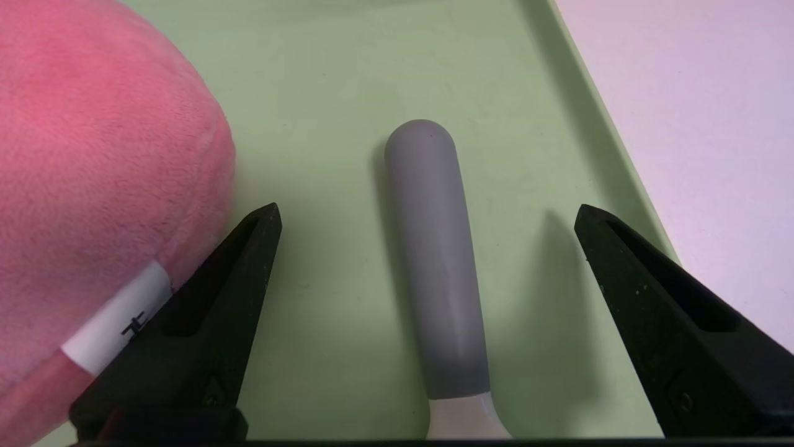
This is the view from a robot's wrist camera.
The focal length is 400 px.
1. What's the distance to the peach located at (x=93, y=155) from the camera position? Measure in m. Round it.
The peach located at (x=93, y=155) sits about 0.07 m away.
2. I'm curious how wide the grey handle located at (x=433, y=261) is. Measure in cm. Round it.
Maybe 2 cm.
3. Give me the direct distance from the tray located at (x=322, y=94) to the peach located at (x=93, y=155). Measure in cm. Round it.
Looks like 10 cm.
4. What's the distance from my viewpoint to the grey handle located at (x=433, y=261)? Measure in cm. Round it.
Roughly 12 cm from the viewpoint.
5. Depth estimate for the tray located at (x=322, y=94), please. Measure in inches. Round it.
Approximately 6 in.
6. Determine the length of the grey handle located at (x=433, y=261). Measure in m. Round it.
About 0.08 m, I think.
